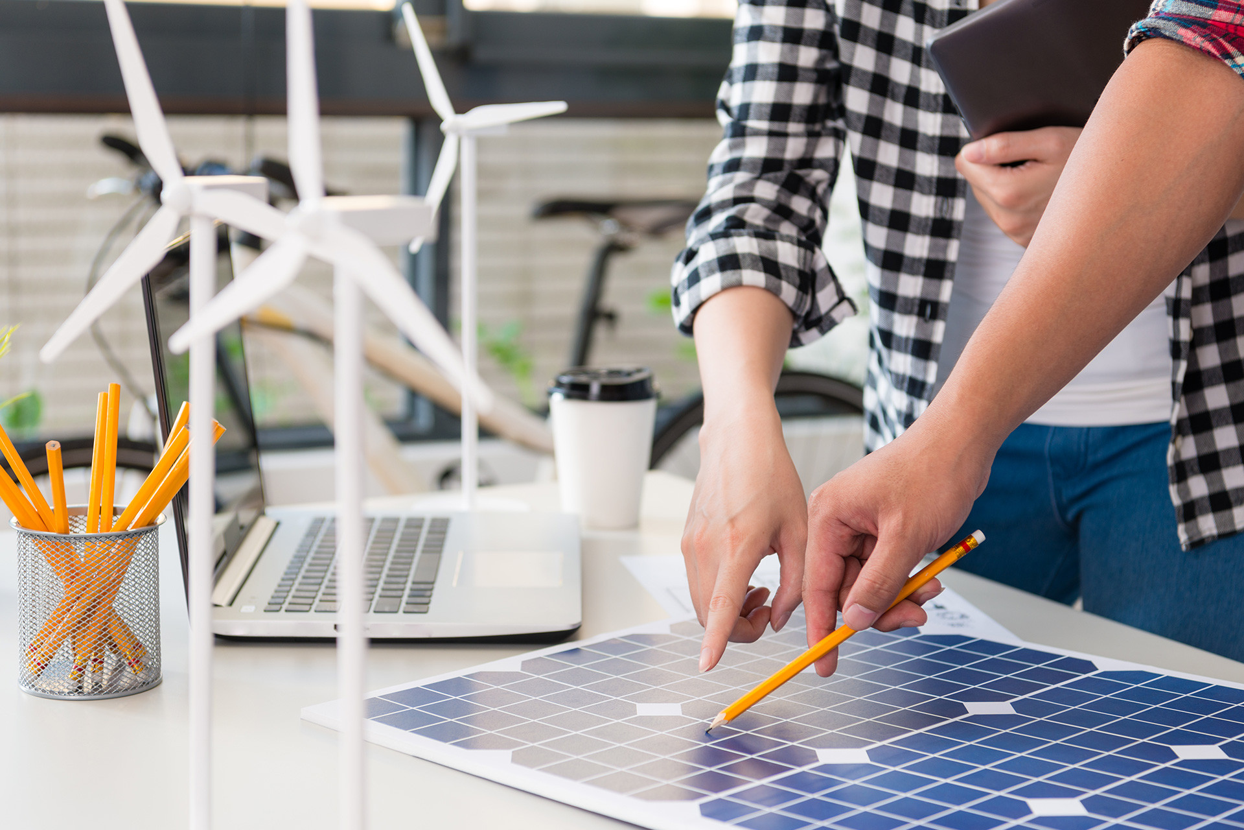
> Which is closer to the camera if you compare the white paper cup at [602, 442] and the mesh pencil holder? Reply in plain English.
Comparing how far the white paper cup at [602, 442] and the mesh pencil holder are from the camera, the nearer is the mesh pencil holder.
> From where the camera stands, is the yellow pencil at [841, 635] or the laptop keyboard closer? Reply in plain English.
When the yellow pencil at [841, 635] and the laptop keyboard are compared by distance to the camera, the closer is the yellow pencil.
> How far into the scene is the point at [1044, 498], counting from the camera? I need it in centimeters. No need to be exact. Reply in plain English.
The point at [1044, 498] is at a depth of 129 cm.
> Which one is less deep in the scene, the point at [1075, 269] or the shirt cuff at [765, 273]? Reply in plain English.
Looking at the point at [1075, 269] and the shirt cuff at [765, 273], what sits nearer the lens is the point at [1075, 269].
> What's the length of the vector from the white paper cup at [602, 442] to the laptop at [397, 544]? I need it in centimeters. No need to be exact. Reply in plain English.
The white paper cup at [602, 442] and the laptop at [397, 544] are 23 cm apart.
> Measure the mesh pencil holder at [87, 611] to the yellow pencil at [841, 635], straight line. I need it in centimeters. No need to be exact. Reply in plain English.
The estimated distance from the yellow pencil at [841, 635] to the mesh pencil holder at [87, 611] is 42 cm.
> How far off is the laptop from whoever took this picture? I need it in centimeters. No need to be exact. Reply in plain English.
The estimated depth of the laptop from the camera is 119 cm.
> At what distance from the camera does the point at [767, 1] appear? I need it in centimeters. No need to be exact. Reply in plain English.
Seen from the camera, the point at [767, 1] lies at a depth of 124 cm.
